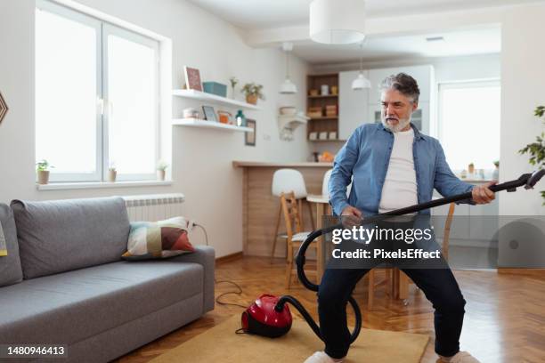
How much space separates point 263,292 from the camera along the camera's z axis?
14.2 feet

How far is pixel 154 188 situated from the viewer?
473 cm

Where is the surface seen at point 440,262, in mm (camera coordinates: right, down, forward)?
(740, 359, 2330)

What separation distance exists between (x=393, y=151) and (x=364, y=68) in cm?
629

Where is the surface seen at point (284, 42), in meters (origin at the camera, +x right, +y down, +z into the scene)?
(0.14, -1.62, 6.13)

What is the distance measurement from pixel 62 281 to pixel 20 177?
1.00 metres

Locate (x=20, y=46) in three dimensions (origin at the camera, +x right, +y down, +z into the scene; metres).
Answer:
(-1.63, -0.87, 3.42)

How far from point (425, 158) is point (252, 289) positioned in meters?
2.42

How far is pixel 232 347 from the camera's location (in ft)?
9.73

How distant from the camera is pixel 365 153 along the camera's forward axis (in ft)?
8.00

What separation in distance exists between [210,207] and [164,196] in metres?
1.11

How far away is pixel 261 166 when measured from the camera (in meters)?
6.19

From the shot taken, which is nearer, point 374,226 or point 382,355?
point 374,226

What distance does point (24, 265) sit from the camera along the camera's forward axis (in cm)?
285

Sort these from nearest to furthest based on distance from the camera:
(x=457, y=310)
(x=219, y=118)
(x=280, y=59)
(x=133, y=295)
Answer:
1. (x=457, y=310)
2. (x=133, y=295)
3. (x=219, y=118)
4. (x=280, y=59)

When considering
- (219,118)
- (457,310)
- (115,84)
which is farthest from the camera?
(219,118)

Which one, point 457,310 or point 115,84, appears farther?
point 115,84

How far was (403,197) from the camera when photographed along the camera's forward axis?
2.38m

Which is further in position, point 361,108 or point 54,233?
point 361,108

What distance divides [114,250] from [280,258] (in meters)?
2.89

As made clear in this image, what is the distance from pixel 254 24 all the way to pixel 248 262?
2.69m

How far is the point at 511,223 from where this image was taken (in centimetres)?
541

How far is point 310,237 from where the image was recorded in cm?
245
